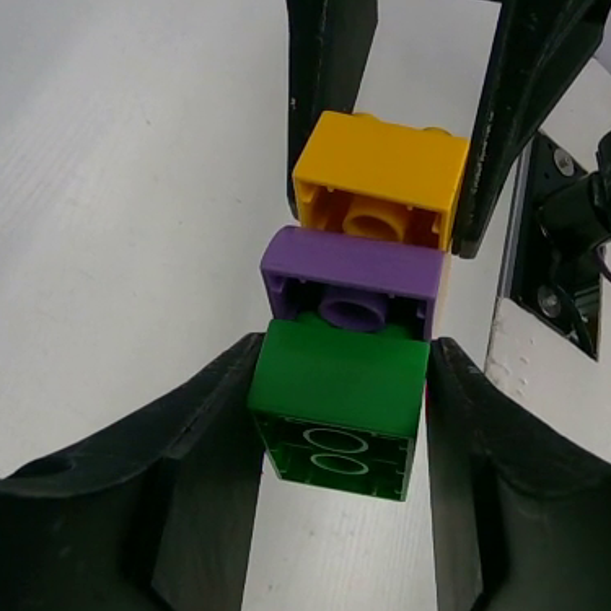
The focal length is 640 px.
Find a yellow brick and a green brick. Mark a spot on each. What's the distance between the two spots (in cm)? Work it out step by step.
Yellow brick: at (375, 178), depth ≈ 11.9 cm
Green brick: at (334, 393), depth ≈ 11.6 cm
Difference in the image plane ≈ 4.0 cm
Depth difference = 11.9 - 11.6 = 0.3 cm
Straight-line distance = √(difference in the image plane² + depth difference²) = √(4.0² + 0.3²) = 4.0 cm
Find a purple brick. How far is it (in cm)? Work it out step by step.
Location: (364, 284)
Edges: (262, 268), (437, 295)
Apparent size = √((437 - 262)² + (295 - 268)²) = 177 px
True size ≈ 3.1 cm
Depth = focal length × true size / apparent size = 640 × 3.1 / 177 = 11.2 cm
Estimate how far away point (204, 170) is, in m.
0.384
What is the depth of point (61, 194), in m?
0.326
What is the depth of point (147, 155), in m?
0.363
